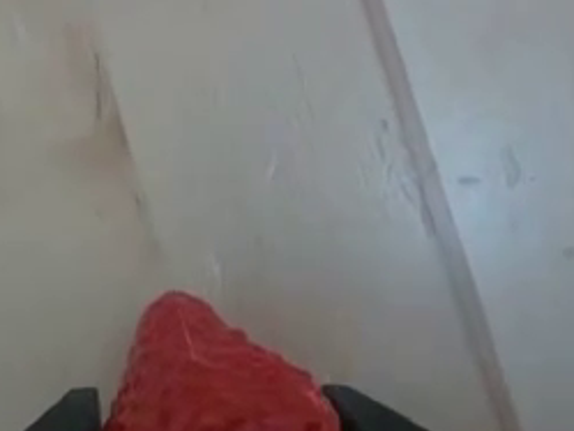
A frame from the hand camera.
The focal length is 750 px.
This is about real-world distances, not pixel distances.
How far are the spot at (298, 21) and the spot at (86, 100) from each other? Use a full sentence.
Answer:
The Euclidean distance from the spot at (298, 21) to the spot at (86, 100) measures 3.5 cm.
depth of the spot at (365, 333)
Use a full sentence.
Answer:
The spot at (365, 333) sits 11.6 cm from the camera.
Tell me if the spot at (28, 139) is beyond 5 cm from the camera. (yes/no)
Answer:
yes
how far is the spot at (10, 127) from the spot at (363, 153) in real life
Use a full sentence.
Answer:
As the crow flies, the spot at (363, 153) to the spot at (10, 127) is 5.6 cm.
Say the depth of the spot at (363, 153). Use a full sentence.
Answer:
The photo places the spot at (363, 153) at a depth of 12.0 cm.
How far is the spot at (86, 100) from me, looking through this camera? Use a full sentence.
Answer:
The estimated depth of the spot at (86, 100) from the camera is 11.9 cm.
